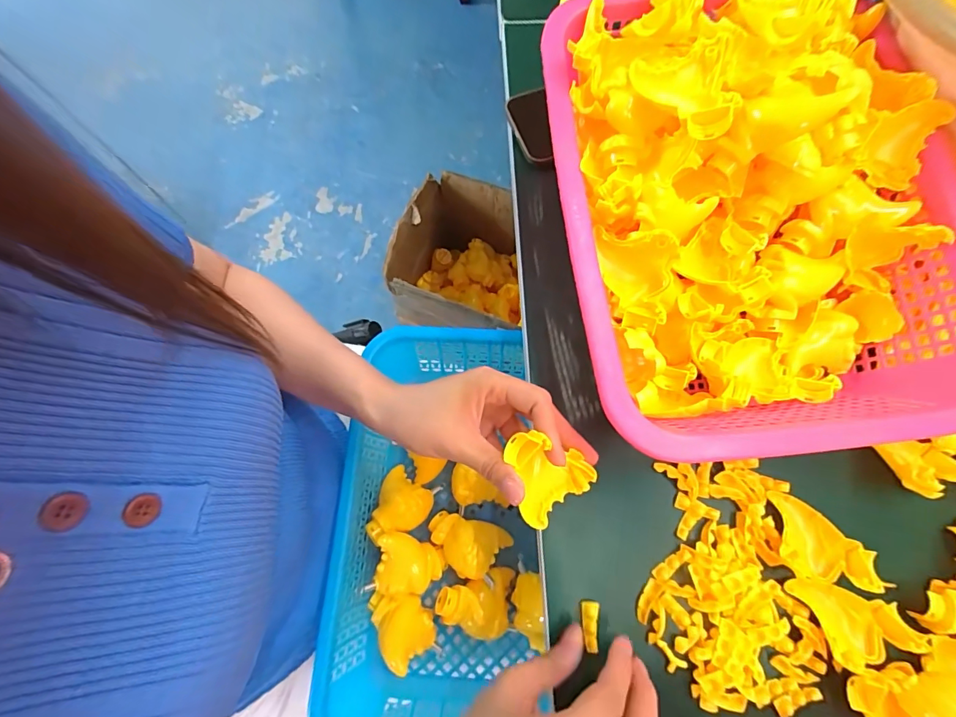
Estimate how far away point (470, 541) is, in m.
0.392
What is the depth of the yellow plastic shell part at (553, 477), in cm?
28.2
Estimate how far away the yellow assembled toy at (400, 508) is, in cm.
42.4
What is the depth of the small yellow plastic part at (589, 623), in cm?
29.8
